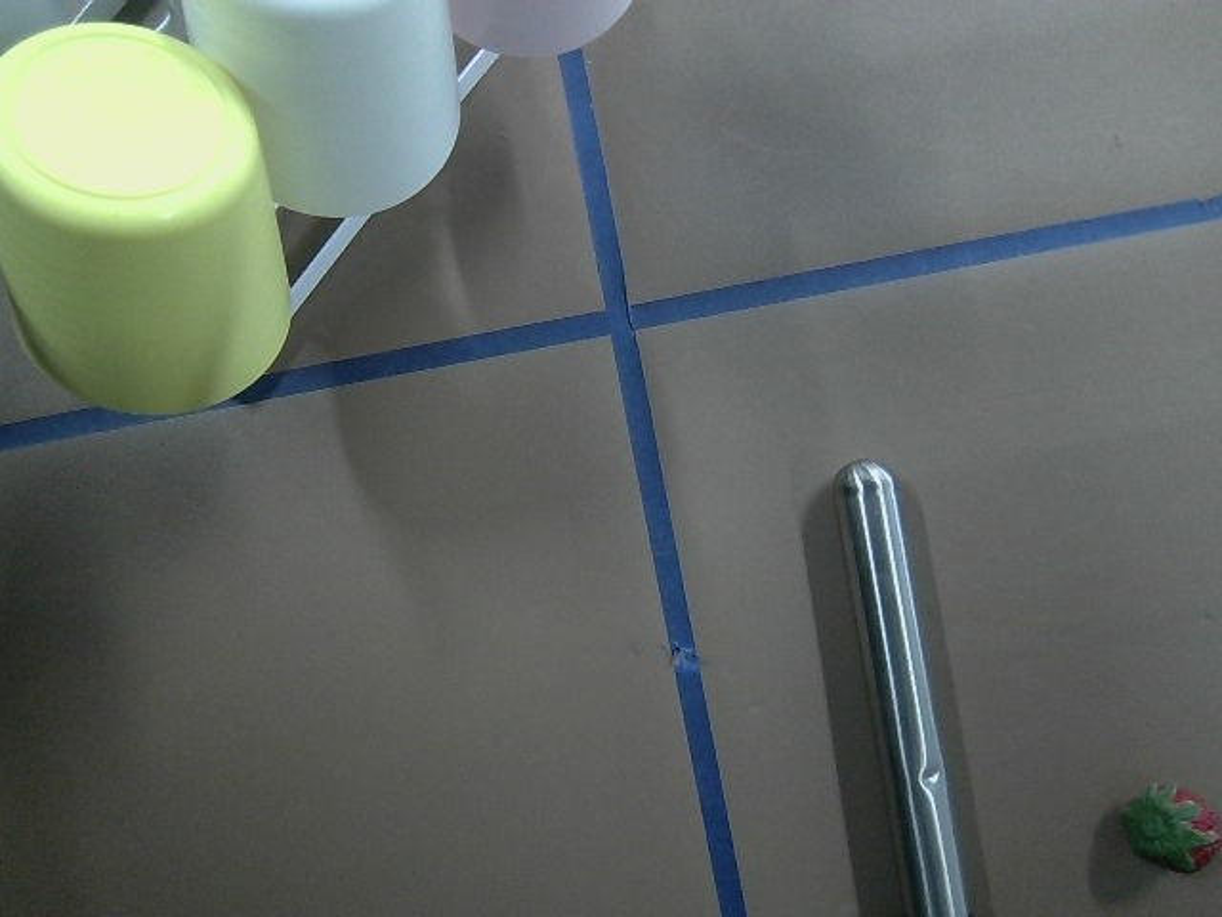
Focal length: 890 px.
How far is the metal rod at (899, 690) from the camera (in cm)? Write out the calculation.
Physical size ~ 1.9 cm
Endpoints: (878, 695), (928, 685)
Size in pixels = sqrt((928 - 878)**2 + (695 - 685)**2) = 51 px
Distance = focal length * physical size / size in pixels = 890 * 1.9 / 51 = 33.2 cm
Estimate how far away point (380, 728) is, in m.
0.34
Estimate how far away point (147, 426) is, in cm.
34.3
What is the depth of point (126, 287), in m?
0.20
